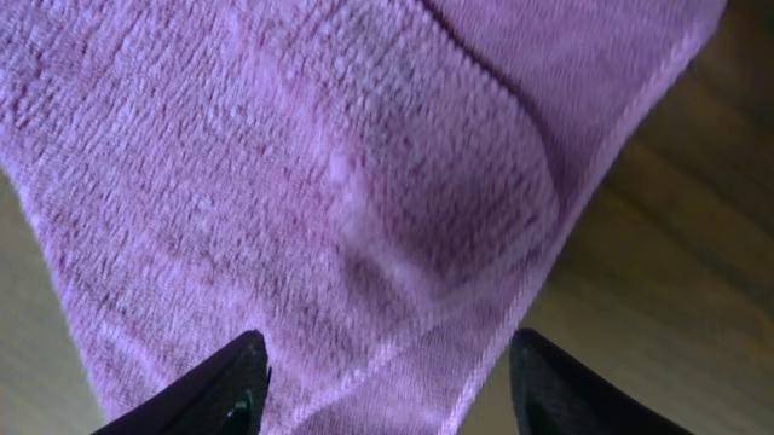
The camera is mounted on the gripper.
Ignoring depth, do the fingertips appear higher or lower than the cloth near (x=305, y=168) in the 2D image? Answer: lower
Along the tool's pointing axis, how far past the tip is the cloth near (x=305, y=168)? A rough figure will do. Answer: 4 centimeters
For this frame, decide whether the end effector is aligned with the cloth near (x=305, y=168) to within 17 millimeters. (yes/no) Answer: no
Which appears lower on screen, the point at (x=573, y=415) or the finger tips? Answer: the point at (x=573, y=415)
